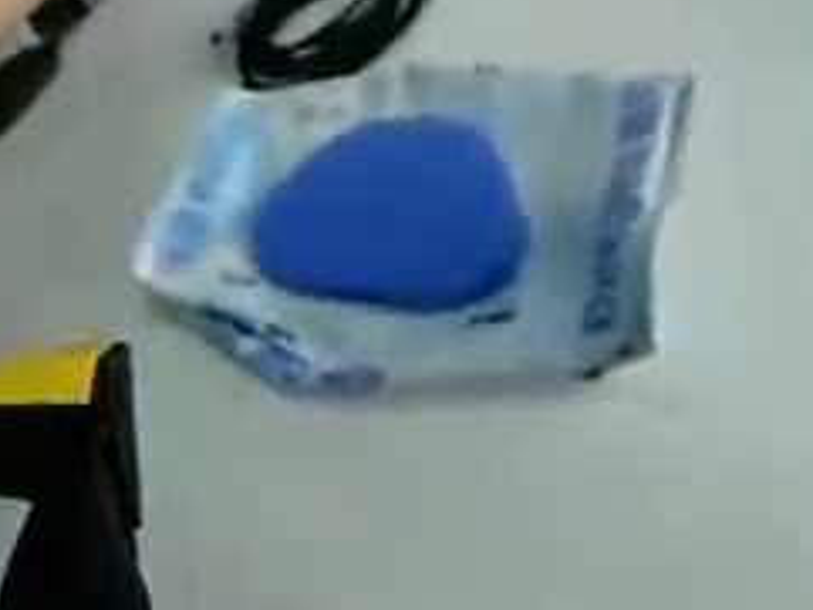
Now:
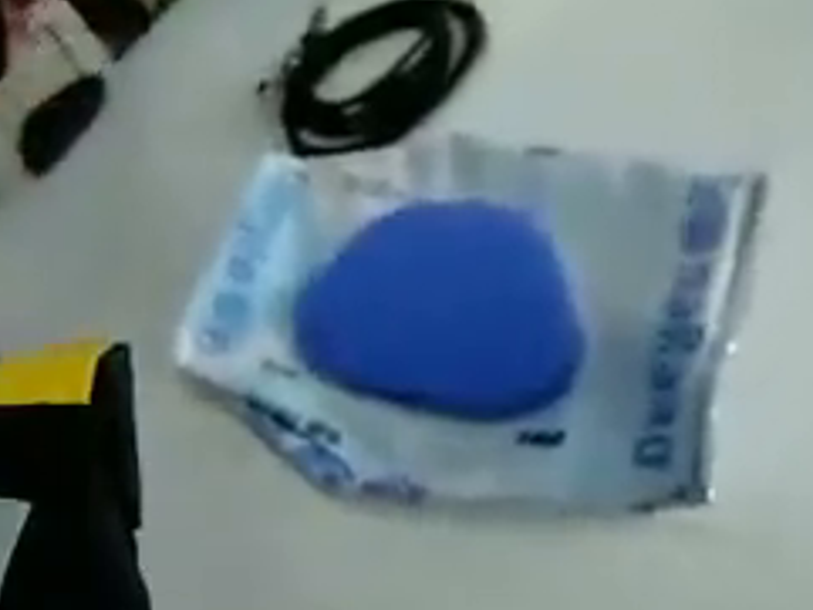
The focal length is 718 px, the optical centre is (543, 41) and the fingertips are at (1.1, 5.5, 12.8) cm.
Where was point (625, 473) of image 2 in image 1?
[573, 341]
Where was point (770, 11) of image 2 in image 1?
out of view
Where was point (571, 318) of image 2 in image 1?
[517, 212]
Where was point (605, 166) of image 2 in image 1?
[546, 79]
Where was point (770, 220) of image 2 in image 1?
[699, 119]
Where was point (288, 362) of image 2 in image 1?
[246, 272]
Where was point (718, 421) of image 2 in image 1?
[660, 273]
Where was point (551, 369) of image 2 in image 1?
[499, 258]
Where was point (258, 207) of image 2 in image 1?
[215, 136]
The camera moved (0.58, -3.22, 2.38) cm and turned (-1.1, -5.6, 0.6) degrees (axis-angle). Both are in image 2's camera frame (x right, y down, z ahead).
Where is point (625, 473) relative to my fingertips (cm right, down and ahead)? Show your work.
In image 1: (573, 341)
Lens distortion: too large to triangulate
Depth by eye: about 15.4 cm
Right of the camera: about 2.0 cm
Down from the camera: about 10.8 cm
From the fingertips = (right, down, depth) - fingertips = (2.0, 10.8, 15.4) - (1.1, 5.5, 12.8) = (0.9, 5.3, 2.6) cm
Would closing now pinch that exact spot? no
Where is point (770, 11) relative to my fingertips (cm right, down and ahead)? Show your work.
In image 1: out of view, so can't triangulate
Depth by eye: about 27.1 cm
Right of the camera: about 8.9 cm
Down from the camera: about -1.1 cm
From the fingertips = (right, down, depth) - fingertips = (8.9, -1.1, 27.1) - (1.1, 5.5, 12.8) = (7.8, -6.6, 14.3) cm
Would closing now pinch that exact spot? no
